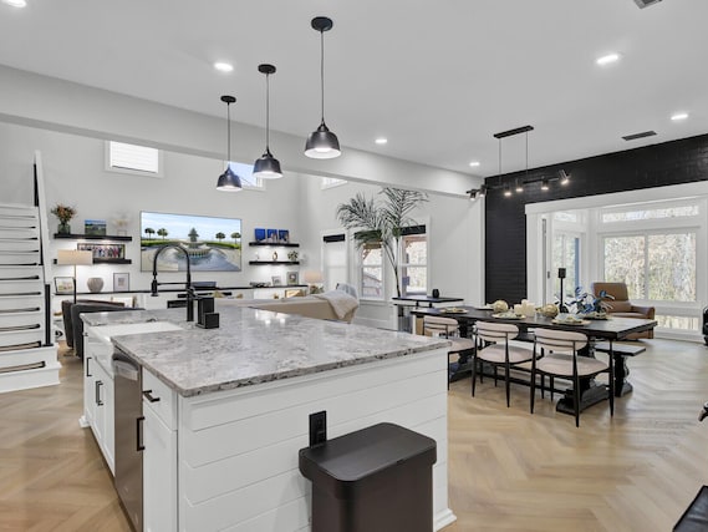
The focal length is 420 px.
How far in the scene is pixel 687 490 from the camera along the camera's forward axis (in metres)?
2.37

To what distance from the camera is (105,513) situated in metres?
2.20

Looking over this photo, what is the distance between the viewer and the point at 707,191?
4740 mm

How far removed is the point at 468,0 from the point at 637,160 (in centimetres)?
418

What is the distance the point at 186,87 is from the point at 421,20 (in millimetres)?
2114

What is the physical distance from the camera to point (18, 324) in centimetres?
465

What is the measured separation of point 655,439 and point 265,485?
3.04 metres

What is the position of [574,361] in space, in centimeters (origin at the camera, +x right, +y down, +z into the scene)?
(182, 79, 345)

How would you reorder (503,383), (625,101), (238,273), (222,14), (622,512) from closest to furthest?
1. (622,512)
2. (222,14)
3. (625,101)
4. (503,383)
5. (238,273)

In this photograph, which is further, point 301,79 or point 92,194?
point 92,194

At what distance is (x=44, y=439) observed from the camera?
3134mm

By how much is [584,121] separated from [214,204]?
743cm

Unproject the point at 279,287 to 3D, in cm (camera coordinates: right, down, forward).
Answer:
(-175, 50, 981)

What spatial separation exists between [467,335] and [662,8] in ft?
11.8

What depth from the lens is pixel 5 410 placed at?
147 inches

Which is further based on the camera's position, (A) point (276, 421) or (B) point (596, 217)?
(B) point (596, 217)

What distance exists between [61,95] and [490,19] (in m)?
3.42

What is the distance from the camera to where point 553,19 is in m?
2.63

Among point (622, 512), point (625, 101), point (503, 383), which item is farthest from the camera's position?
point (503, 383)

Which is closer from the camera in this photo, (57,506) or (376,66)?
(57,506)

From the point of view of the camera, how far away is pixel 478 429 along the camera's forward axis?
10.8 ft

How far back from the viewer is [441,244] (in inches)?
306

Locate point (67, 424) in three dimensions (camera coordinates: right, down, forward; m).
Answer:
(-2.32, 1.28, 3.41)
